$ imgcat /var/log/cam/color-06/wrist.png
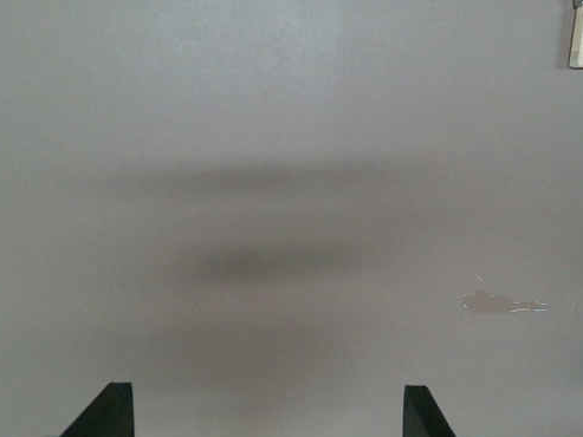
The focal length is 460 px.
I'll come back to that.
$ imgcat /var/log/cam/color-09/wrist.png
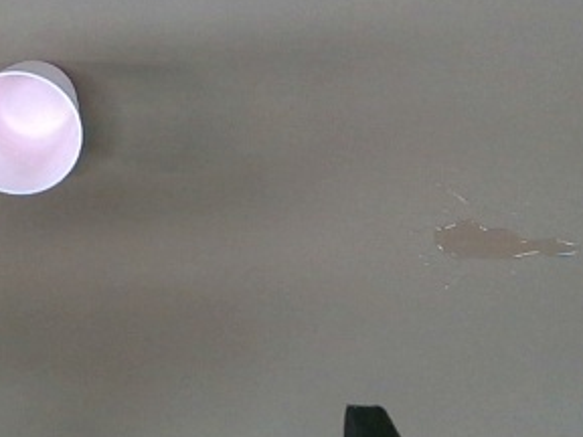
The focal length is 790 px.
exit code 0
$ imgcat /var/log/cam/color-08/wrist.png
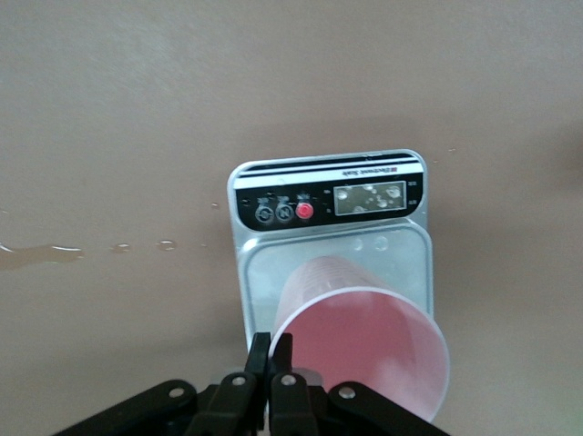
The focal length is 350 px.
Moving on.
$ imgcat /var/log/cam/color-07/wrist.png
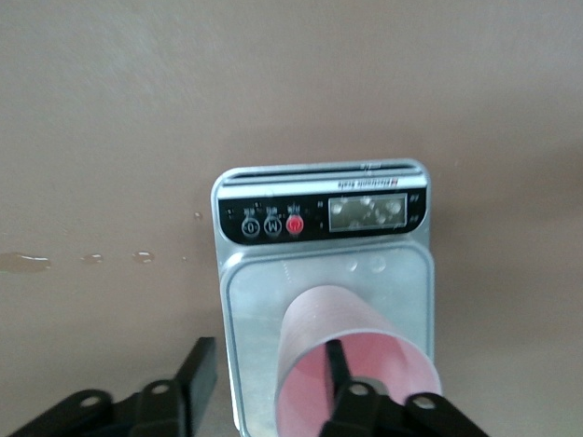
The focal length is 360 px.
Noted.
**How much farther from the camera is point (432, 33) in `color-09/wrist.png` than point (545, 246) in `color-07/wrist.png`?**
264 mm

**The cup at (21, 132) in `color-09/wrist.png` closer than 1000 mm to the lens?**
yes

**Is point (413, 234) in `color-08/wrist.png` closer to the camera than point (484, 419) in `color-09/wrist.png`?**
yes

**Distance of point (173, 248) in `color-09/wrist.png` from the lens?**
about 582 mm

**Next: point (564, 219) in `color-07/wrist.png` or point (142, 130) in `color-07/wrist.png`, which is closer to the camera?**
point (142, 130) in `color-07/wrist.png`

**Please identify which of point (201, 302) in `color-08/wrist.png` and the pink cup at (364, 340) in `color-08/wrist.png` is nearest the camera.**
the pink cup at (364, 340) in `color-08/wrist.png`

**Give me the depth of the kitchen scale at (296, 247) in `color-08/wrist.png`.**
about 252 mm

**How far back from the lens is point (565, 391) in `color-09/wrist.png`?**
about 696 mm

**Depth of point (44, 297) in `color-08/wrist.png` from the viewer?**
about 273 mm

